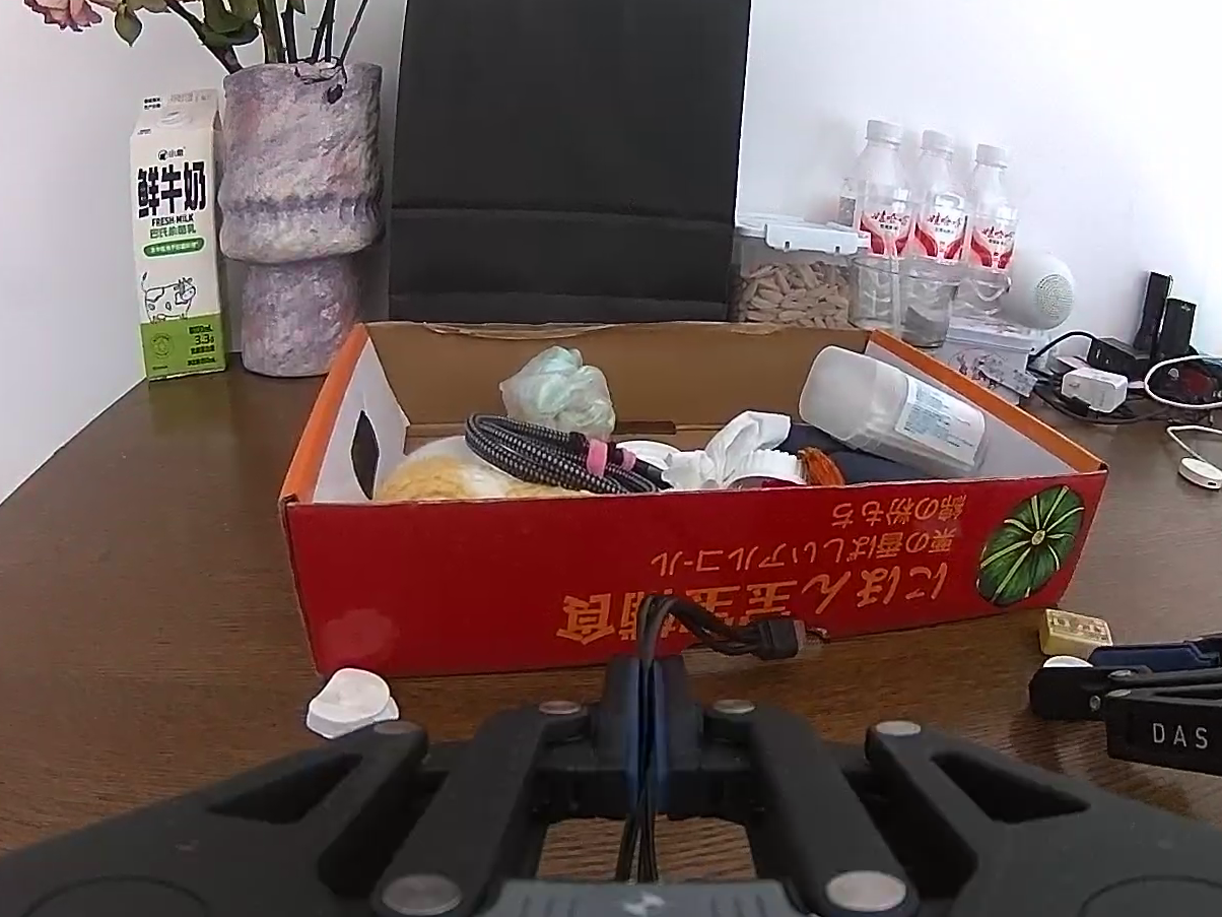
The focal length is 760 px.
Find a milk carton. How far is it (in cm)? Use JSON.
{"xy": [171, 147], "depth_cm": 46.1}
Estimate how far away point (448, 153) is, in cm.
49.8
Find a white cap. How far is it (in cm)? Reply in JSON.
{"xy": [356, 697], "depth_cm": 22.9}
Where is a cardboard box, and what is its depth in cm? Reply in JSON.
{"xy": [502, 583], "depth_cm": 24.1}
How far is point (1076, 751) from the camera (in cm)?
23.5
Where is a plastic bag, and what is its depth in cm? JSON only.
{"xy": [553, 390], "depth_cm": 39.9}
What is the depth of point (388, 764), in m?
0.082
